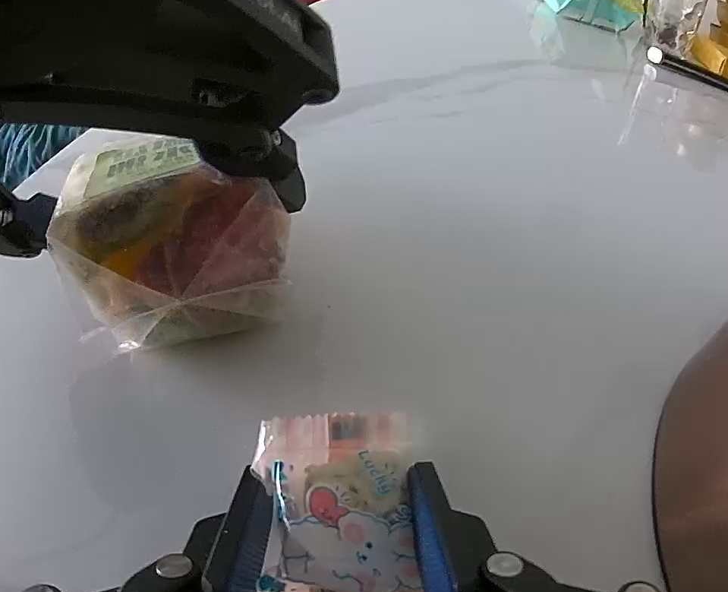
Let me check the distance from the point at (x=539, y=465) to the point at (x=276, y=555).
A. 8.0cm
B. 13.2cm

A. 8.0cm

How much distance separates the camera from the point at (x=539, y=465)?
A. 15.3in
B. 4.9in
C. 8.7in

B. 4.9in

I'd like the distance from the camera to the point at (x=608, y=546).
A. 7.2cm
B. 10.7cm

B. 10.7cm

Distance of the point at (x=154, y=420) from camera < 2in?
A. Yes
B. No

B. No

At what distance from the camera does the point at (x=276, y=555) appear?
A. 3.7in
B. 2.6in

A. 3.7in

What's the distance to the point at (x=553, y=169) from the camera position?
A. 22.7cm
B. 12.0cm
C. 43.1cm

A. 22.7cm

